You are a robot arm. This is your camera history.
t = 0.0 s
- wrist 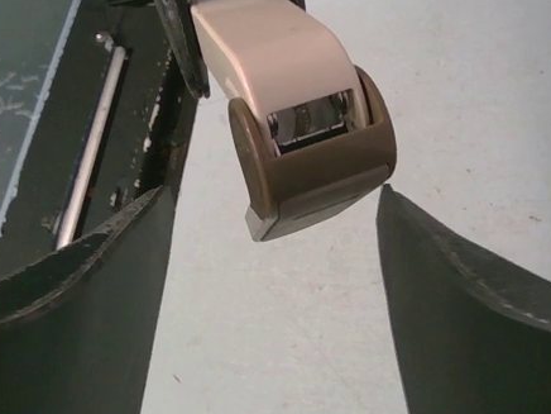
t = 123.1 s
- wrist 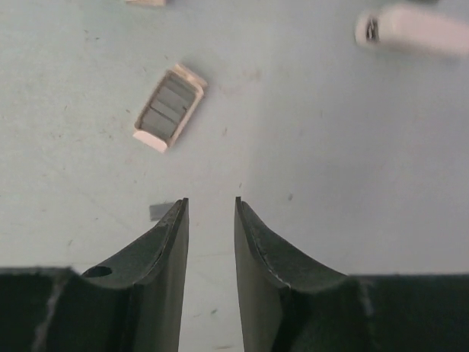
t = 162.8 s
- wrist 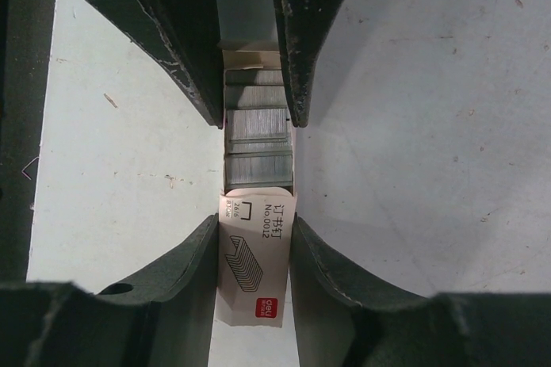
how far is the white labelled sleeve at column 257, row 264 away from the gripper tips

roughly 24 mm

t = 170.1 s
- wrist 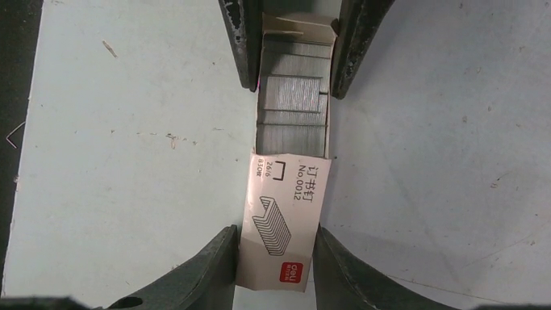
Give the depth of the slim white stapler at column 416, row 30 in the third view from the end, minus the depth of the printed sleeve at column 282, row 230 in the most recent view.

138 mm

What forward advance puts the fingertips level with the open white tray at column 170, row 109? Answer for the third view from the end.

roughly 127 mm

